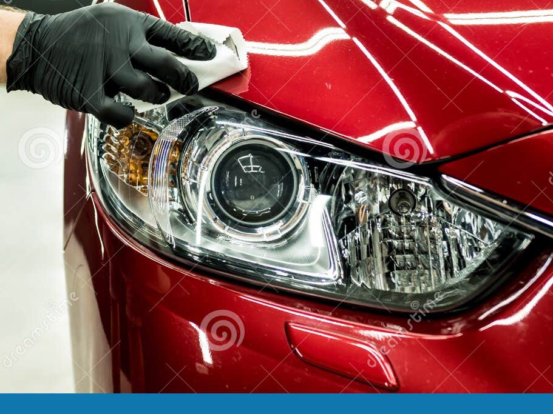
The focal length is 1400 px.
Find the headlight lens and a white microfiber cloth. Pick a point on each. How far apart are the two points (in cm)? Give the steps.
Headlight lens: pixel (293, 210), depth: about 144.4 cm
White microfiber cloth: pixel (213, 66), depth: about 145.9 cm
Difference across the image: about 17.0 cm
Depth difference = 145.9 - 144.4 = 1.5 cm
Straight-line distance = sqrt(difference across the image^2 + depth difference^2) = sqrt(17.0^2 + 1.5^2) = 17.1 cm
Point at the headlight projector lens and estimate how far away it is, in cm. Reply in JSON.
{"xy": [257, 190], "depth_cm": 145.1}
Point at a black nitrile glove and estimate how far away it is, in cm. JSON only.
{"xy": [102, 60], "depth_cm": 154.1}
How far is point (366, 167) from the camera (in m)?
1.409
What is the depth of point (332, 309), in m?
1.398
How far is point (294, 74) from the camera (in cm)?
143.7
